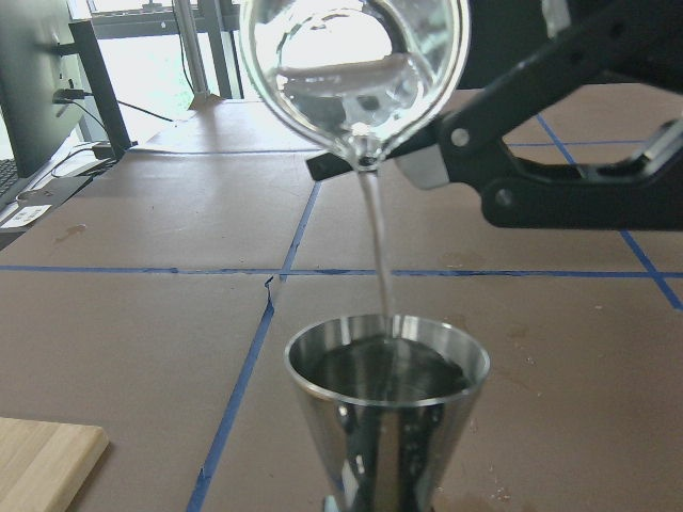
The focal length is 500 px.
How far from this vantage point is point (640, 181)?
0.128 m

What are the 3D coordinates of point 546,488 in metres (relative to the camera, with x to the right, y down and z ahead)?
(0.136, 0.153, 0.329)

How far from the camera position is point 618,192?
0.130m

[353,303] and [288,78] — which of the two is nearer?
[288,78]

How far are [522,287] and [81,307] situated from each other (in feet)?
1.553

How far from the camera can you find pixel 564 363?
423 mm

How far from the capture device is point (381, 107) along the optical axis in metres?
0.130

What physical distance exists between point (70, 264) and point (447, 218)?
1.596 ft

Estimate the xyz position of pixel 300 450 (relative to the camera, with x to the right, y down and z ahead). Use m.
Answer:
(-0.031, 0.142, 0.368)

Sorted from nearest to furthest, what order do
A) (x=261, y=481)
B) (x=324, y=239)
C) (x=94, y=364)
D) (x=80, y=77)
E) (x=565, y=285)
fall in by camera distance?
(x=261, y=481), (x=94, y=364), (x=565, y=285), (x=324, y=239), (x=80, y=77)

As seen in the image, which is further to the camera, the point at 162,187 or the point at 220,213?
the point at 162,187

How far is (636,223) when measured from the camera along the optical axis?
0.131 m

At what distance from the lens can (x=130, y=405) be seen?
1.364ft

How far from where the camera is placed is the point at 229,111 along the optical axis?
1.185 metres

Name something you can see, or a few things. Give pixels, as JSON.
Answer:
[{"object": "steel jigger", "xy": [385, 395]}, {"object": "glass", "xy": [352, 65]}]

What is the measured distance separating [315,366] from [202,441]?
0.866 ft

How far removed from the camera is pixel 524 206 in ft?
0.458

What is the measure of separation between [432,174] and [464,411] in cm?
7.0
